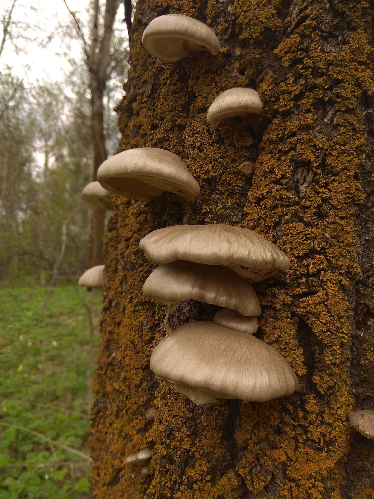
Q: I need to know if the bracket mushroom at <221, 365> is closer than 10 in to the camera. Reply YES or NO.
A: YES
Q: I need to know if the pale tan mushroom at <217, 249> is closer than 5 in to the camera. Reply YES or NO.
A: NO
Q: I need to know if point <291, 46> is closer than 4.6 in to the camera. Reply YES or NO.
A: NO
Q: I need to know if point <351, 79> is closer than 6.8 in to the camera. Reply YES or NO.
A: NO
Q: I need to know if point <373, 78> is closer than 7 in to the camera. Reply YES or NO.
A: NO
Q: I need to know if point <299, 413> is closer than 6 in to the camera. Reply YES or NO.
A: NO
